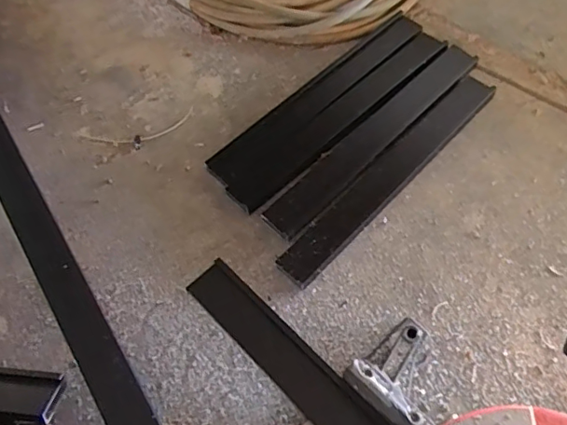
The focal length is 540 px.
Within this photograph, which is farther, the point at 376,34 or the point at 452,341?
the point at 376,34

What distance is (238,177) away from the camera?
0.683 meters

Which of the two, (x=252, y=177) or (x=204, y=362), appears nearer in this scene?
(x=204, y=362)

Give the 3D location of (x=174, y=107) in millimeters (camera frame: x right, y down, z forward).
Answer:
(-154, -149, 765)

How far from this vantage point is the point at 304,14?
781 millimetres

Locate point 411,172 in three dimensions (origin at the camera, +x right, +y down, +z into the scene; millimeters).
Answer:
(161, -50, 676)

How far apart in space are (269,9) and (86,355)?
0.537 metres

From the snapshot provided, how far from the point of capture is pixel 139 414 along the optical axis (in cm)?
51.4

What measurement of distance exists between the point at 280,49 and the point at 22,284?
0.473 meters

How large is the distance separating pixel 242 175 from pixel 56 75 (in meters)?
0.348

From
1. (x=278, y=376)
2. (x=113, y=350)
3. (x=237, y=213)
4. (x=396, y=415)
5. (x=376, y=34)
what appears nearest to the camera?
(x=396, y=415)

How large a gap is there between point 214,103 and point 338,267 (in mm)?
301

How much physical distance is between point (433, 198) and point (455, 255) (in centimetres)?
7.9

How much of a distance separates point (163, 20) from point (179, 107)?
170 millimetres

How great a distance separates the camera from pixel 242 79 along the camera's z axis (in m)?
0.782

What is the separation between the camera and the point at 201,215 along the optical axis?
0.668m

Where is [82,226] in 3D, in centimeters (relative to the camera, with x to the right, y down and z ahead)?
(-25.1, 1.7, 67.5)

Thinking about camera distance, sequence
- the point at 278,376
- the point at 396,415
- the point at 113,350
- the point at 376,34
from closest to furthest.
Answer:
the point at 396,415, the point at 278,376, the point at 113,350, the point at 376,34

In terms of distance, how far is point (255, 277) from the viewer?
25.03 inches

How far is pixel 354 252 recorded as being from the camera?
2.093 ft

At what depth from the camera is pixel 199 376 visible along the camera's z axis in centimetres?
57.8

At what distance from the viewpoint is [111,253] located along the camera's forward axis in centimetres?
65.2
